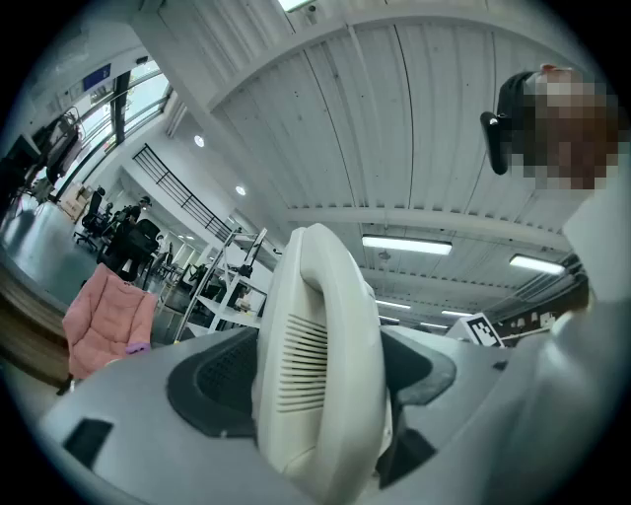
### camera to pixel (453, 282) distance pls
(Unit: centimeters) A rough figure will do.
about 252 cm

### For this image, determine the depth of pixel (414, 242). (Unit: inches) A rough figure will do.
about 64 in

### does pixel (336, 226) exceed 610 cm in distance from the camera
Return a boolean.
false

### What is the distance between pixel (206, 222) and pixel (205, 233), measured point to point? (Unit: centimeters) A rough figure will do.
about 51 cm

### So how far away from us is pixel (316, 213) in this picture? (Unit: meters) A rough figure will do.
about 2.22 m

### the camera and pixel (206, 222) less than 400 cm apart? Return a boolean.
false

